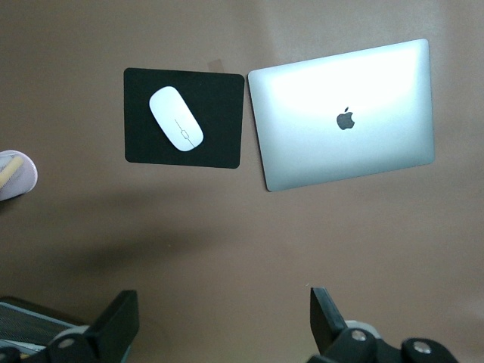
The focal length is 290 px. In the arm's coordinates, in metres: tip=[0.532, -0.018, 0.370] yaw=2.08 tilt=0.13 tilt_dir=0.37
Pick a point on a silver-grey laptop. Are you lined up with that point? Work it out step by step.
Silver-grey laptop: pixel (349, 115)
Spot straight below the gripper: (242, 173)
Gap right in the image ≈ 0.185 m
Gap up in the image ≈ 0.100 m
Image right, in the arm's axes = (cos(yaw), sin(yaw)) = (cos(2.08), sin(2.08)) = (-0.487, 0.873)
Image up, in the arm's axes = (-sin(yaw), cos(yaw)) = (-0.873, -0.487)
Move = gap right * image right + gap up * image up = 0.185 * (-0.487, 0.873) + 0.100 * (-0.873, -0.487) = (-0.177, 0.113) m
New position = tip + move = (0.532, -0.018) + (-0.177, 0.113) = (0.355, 0.095) m
Distance to move = sqrt((-0.177)^2 + 0.113^2) = 0.210 m
Lined up (within 0.02 m)? 0.210 >= 0.02, so no
